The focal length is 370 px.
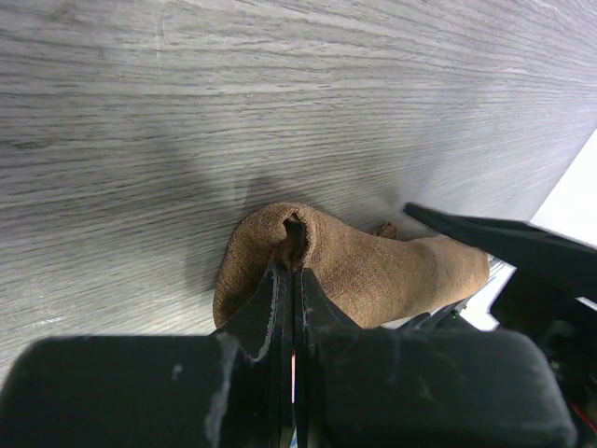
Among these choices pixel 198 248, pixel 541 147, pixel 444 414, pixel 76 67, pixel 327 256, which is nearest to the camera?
pixel 444 414

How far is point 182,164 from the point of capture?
10.5 cm

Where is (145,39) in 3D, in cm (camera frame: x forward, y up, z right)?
(8.0, 4.1, -3.4)

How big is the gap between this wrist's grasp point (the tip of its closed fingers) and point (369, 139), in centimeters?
6.7

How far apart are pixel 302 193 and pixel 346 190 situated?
3.1 centimetres

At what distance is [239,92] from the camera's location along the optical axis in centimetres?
10.4

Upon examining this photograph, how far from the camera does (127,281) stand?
11.5 cm

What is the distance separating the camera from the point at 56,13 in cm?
6.8

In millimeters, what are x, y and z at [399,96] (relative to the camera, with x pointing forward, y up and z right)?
(159, 56, 44)

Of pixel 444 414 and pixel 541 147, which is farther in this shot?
pixel 541 147

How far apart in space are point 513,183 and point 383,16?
0.350 meters

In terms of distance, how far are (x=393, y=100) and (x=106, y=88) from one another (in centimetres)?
11.6

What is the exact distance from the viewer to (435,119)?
0.193 metres

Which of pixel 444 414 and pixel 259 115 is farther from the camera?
pixel 259 115

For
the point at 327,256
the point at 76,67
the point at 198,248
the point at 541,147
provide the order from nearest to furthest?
1. the point at 76,67
2. the point at 198,248
3. the point at 327,256
4. the point at 541,147

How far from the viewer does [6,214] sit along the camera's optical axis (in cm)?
8.1

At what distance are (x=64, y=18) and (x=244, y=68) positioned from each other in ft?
0.143

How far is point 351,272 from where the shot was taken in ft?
0.549

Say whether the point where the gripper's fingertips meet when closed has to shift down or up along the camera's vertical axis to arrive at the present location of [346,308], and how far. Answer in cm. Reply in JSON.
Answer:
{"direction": "down", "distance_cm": 1.9}

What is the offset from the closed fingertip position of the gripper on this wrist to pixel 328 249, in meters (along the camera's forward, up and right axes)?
(0.007, 0.008, 0.016)

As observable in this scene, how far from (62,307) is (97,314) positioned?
1.2 centimetres

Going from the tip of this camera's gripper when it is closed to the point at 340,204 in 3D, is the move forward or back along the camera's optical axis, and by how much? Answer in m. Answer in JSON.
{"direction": "forward", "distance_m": 0.028}

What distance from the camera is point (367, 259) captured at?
0.580 feet

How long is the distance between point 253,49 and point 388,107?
0.256 feet

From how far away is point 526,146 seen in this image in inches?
13.86

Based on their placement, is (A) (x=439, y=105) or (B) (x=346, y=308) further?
(A) (x=439, y=105)

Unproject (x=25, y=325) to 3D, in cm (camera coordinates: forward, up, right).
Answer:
(10.0, -2.7, -7.5)
